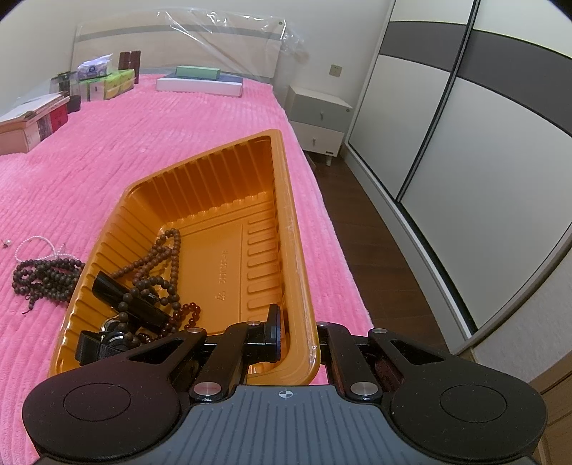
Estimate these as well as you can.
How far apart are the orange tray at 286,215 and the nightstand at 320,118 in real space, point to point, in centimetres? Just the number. 165.2
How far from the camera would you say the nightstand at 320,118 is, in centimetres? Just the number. 158.6
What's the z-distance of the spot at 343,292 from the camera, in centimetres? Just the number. 30.4
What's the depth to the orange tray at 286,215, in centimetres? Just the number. 16.8
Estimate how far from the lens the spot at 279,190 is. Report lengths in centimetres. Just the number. 19.2
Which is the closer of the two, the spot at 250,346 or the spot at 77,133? spot at 250,346
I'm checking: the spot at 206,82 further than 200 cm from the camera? No
